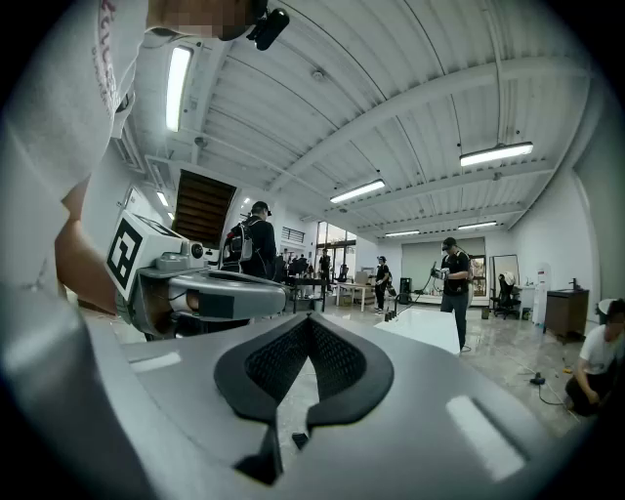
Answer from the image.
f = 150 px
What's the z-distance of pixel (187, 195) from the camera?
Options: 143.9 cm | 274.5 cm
274.5 cm

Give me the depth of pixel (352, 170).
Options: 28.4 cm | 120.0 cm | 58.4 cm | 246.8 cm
246.8 cm

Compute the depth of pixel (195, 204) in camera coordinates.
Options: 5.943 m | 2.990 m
2.990 m

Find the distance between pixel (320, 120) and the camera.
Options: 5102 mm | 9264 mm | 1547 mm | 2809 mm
1547 mm

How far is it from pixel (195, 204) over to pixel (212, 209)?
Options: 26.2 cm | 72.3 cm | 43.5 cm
43.5 cm

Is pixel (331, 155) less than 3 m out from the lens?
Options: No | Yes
Yes

